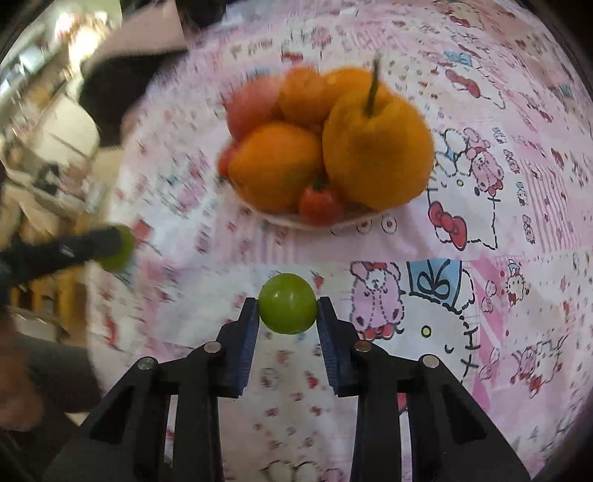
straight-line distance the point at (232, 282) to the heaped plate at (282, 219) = 73 millimeters.
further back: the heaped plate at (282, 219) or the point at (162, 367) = The heaped plate at (282, 219).
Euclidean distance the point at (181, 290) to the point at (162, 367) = 156 millimeters.
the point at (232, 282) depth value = 202 millimeters.
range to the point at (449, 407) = 43 millimeters.
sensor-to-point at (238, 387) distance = 64 millimeters.
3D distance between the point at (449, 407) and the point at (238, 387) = 70 millimeters.
